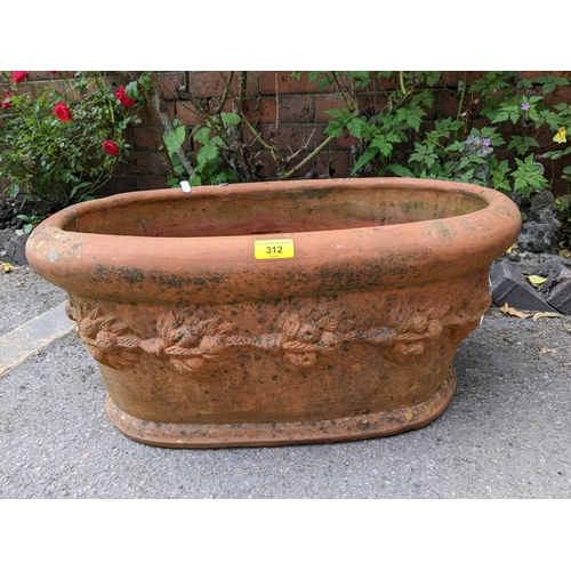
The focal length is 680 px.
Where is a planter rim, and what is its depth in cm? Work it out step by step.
Pixel: (239, 250)
Edges: (30, 260), (516, 233)
Size in the image = sqrt((516 - 30)^2 + (260 - 233)^2) = 487 px
Actual size ≈ 54.4 cm
Depth = focal length * actual size / size in the image = 680 * 54.4 / 487 = 76.0 cm
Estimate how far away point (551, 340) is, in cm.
112.4
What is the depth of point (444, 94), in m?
1.353
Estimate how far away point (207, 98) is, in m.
1.436
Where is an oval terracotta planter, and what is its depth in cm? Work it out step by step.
Pixel: (276, 305)
Edges: (71, 315), (485, 291)
Size in the image = sqrt((485 - 71)^2 + (315 - 291)^2) = 415 px
Actual size ≈ 49.7 cm
Depth = focal length * actual size / size in the image = 680 * 49.7 / 415 = 81.4 cm
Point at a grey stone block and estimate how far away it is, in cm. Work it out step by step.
Pixel: (514, 289)
Edges: (490, 270), (552, 311)
Size in the image = sqrt((552 - 490)^2 + (311 - 270)^2) = 74 px
Actual size ≈ 13.5 cm
Depth = focal length * actual size / size in the image = 680 * 13.5 / 74 = 124.1 cm
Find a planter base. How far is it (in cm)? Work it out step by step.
Pixel: (283, 428)
Edges: (122, 432), (444, 408)
Size in the image = sqrt((444 - 122)^2 + (432 - 408)^2) = 323 px
Actual size ≈ 42.0 cm
Depth = focal length * actual size / size in the image = 680 * 42.0 / 323 = 88.4 cm
